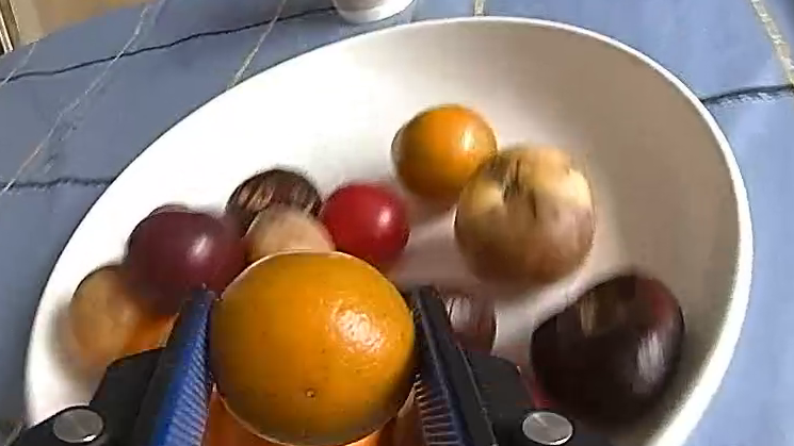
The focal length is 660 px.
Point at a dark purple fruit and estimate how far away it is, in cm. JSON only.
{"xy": [272, 187], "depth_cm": 26.2}
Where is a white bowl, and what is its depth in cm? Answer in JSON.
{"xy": [325, 111], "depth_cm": 31.5}
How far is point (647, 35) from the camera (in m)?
0.298
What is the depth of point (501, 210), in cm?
19.0
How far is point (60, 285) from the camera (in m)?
0.254
